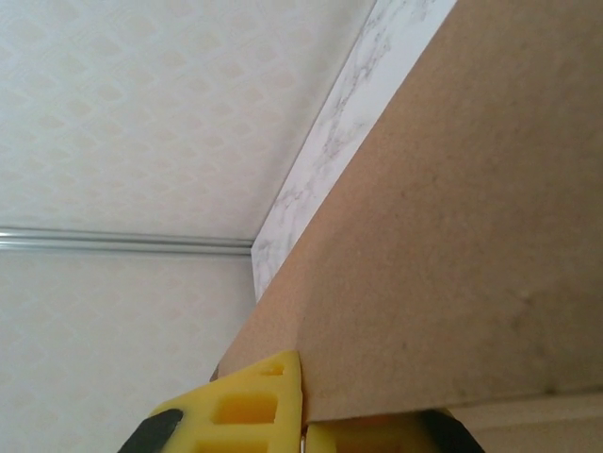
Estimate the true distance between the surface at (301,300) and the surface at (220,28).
The distance is about 41 cm.

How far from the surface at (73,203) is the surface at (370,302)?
Around 69 cm, point to point.

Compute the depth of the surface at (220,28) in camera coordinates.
41 cm or so.

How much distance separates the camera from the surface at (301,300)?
I'd say 10 cm.

